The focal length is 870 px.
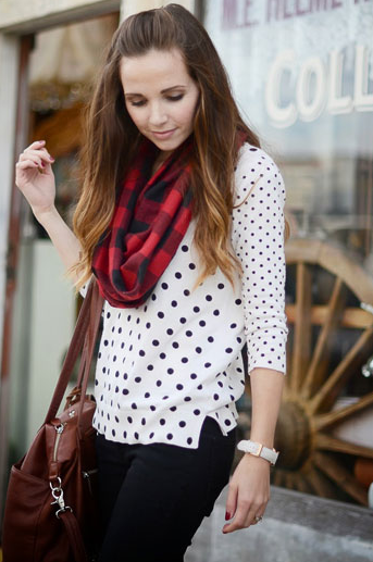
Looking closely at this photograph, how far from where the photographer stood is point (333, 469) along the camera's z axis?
3.17 m

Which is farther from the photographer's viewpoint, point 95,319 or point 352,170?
point 352,170

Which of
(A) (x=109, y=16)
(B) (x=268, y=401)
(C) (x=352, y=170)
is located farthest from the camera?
(A) (x=109, y=16)

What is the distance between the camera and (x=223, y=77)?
1885 mm

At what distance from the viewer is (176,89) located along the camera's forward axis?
182 centimetres

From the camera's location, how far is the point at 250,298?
1.80 meters

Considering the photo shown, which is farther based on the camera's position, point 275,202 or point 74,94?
point 74,94

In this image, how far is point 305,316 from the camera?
10.7ft

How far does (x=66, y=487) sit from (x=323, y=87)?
1876 mm

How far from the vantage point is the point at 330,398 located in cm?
319

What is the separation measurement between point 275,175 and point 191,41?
1.09 feet

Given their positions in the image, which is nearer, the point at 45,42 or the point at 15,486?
the point at 15,486

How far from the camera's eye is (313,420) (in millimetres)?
3232

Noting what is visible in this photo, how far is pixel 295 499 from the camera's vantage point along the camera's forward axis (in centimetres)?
321

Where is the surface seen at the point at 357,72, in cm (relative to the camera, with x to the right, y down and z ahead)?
(61, -74, 308)

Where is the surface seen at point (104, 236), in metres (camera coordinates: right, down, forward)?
(-0.18, -0.10, 1.96)

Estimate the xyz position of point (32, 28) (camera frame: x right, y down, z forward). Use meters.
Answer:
(-0.79, -1.29, 4.41)

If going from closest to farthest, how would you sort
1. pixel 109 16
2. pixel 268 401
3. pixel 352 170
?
1. pixel 268 401
2. pixel 352 170
3. pixel 109 16

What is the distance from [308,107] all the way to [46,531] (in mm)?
1934

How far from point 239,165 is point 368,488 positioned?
1.64 metres

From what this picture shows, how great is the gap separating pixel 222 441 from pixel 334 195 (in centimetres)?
157

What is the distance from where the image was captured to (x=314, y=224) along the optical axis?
3255 millimetres

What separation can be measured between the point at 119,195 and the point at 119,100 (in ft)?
0.73
